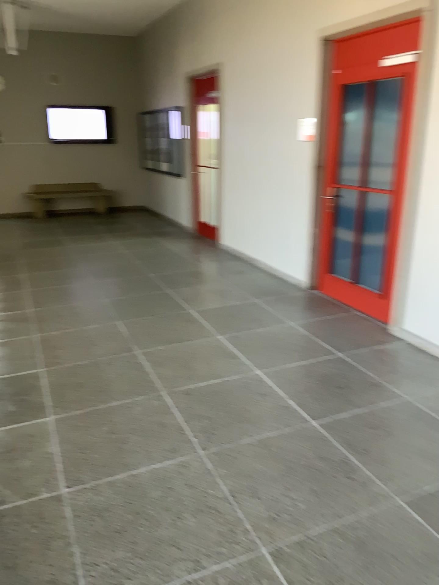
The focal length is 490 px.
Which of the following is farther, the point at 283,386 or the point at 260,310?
the point at 260,310

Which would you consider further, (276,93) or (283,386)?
(276,93)

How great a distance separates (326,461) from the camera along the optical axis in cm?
244

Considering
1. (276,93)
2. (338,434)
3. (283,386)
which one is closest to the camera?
(338,434)

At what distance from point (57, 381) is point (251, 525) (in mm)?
1733

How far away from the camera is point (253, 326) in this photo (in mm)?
4137

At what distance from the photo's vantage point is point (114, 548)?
194cm

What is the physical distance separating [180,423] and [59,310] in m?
2.21

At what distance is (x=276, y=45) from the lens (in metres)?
4.74

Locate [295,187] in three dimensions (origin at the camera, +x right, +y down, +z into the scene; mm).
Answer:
(766, -990, 4875)

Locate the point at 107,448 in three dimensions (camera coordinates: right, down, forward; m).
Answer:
(-0.58, 0.85, 2.55)

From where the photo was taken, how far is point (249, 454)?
8.20ft

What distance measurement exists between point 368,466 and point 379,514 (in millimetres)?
321

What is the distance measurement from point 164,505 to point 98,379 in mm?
1280

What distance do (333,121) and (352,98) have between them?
9.7 inches

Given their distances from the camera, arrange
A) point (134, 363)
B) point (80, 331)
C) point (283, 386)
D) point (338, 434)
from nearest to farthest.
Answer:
point (338, 434)
point (283, 386)
point (134, 363)
point (80, 331)

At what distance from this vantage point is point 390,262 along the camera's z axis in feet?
12.6

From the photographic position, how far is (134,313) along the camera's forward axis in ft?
14.6

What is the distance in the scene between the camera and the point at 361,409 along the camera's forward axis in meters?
2.90

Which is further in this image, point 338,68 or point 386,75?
point 338,68

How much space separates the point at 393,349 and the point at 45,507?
8.74 ft

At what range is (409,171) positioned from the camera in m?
3.65

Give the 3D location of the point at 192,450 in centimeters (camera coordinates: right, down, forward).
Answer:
(-14, 86, 253)
